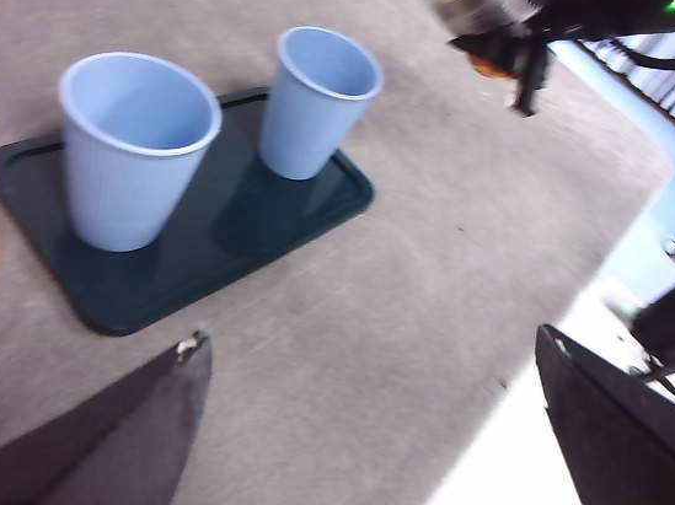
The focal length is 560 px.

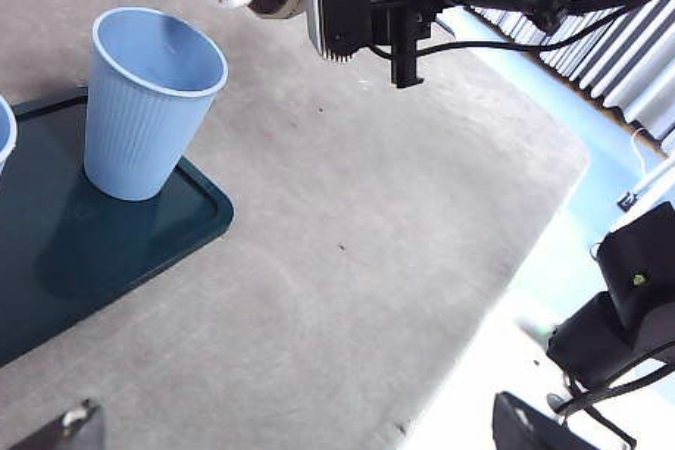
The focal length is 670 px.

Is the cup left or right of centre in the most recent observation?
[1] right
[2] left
[2] left
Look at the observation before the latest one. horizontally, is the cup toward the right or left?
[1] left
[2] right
[1] left
